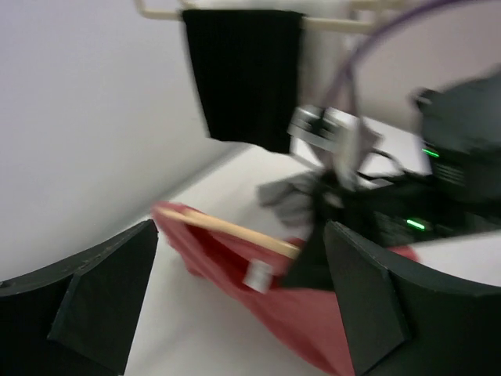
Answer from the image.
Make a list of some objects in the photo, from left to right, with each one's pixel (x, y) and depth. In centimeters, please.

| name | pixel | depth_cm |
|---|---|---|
| wooden clothes hanger | [192, 217] | 35.1 |
| black cloth | [244, 63] | 40.5 |

